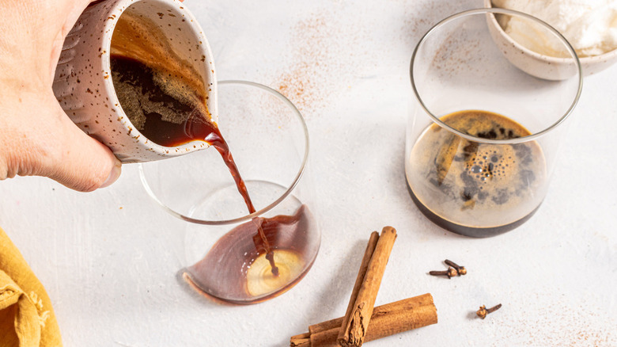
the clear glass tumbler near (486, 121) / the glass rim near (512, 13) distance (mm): 65
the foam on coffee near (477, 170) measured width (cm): 7.1
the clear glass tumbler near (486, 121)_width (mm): 81
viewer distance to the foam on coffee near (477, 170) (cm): 45.9
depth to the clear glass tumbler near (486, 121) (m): 0.483
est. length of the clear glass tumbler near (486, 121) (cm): 11.9
